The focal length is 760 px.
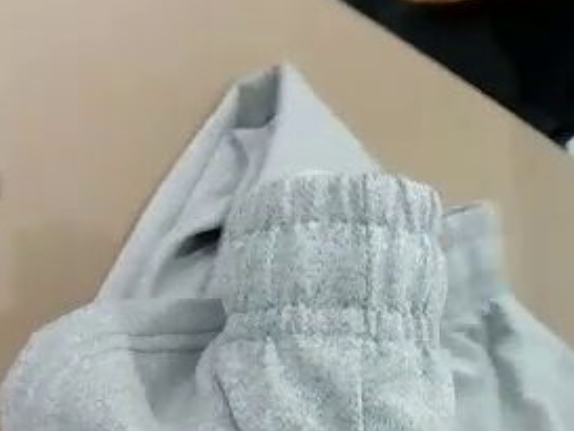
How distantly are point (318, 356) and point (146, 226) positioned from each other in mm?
150

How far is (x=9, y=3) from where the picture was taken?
0.28 metres

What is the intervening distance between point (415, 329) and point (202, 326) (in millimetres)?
56

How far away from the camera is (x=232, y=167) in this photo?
1.021 feet

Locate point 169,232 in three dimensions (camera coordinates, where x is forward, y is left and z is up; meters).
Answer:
(0.286, 0.045, -0.006)

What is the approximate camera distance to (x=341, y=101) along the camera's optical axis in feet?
1.25

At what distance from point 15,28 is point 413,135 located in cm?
22.1

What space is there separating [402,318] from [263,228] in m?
0.04

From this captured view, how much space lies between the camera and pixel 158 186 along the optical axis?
296mm

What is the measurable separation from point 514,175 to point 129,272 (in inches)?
11.17

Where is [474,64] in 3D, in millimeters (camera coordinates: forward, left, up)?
(647, -162, 135)

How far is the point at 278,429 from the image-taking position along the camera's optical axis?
13.7 cm

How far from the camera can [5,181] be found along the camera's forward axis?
25.6 centimetres

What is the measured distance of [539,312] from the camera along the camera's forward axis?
0.44m

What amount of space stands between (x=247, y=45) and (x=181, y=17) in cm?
3.6

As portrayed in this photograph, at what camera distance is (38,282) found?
0.25 metres

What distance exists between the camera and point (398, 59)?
42.5cm

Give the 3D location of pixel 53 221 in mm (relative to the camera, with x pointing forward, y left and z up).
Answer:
(263, 83, -1)
